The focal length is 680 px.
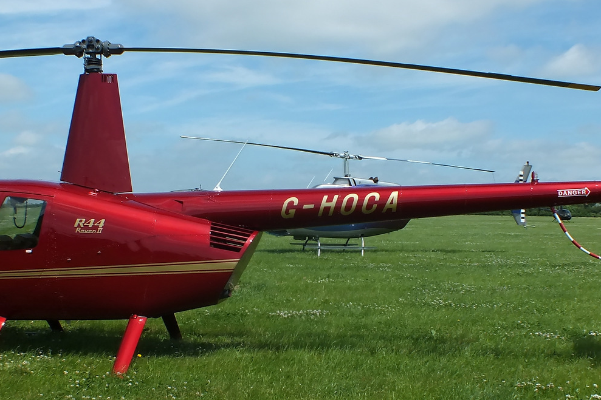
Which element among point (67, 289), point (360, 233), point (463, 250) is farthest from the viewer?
point (463, 250)

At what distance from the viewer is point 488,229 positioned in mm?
53638

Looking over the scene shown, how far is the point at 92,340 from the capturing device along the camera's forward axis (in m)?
9.48

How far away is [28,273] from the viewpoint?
26.2ft

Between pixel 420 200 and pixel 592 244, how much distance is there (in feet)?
97.8

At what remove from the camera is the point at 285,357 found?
8.54 meters

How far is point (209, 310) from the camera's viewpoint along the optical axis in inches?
486

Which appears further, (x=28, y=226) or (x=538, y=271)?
(x=538, y=271)

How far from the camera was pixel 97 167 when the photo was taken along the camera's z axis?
27.7 feet

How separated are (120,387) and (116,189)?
268 centimetres

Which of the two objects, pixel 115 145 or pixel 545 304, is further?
pixel 545 304

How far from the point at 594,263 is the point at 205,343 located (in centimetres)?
1783

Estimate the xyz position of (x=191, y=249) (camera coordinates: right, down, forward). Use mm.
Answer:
(-1304, 597, 8134)

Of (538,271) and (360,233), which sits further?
(360,233)

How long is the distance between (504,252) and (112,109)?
23.1 meters

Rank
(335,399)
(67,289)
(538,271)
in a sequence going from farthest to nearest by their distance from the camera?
1. (538,271)
2. (67,289)
3. (335,399)

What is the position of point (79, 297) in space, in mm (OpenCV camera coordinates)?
(-2600, 1157, 8048)

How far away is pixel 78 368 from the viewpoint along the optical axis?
25.1 feet

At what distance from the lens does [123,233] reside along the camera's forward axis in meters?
8.01

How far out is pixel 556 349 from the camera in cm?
923

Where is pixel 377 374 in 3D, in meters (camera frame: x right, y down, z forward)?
(0.89, 2.02, 7.79)

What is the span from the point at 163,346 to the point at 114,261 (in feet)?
6.20

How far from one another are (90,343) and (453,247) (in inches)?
927
